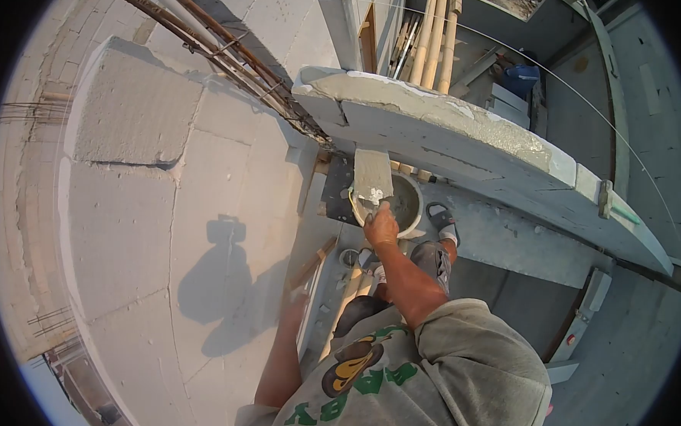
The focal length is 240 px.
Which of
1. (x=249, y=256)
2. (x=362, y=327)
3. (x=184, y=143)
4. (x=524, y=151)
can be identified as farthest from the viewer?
(x=249, y=256)

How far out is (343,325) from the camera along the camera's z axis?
28.56 inches

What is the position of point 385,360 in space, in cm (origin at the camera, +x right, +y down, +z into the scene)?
(5.5, 18.3, 24.7)

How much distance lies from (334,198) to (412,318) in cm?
87.5

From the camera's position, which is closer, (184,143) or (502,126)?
(184,143)

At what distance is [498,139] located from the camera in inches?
15.06

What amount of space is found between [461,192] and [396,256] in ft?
2.620

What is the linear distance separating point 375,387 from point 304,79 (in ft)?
1.761

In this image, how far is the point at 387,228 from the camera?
1.827ft

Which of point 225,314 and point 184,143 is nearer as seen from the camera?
point 184,143

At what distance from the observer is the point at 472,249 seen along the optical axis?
106.5 cm

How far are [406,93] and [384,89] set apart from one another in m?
0.043

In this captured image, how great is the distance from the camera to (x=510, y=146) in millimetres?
379

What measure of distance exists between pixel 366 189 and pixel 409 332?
346 millimetres

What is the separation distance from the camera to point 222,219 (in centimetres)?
47.4

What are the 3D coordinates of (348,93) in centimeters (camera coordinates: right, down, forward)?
(1.5, -23.4, 42.1)

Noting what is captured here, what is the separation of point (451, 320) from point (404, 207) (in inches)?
31.00

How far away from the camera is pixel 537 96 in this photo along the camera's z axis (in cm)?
257.0

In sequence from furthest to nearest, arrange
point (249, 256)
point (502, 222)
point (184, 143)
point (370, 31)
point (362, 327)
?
point (370, 31) → point (502, 222) → point (249, 256) → point (362, 327) → point (184, 143)

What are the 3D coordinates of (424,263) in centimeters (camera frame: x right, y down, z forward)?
(24.2, 14.7, 64.1)

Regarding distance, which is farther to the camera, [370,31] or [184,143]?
[370,31]

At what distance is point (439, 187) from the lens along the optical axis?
1.099m

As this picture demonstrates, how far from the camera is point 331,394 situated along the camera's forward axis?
245mm
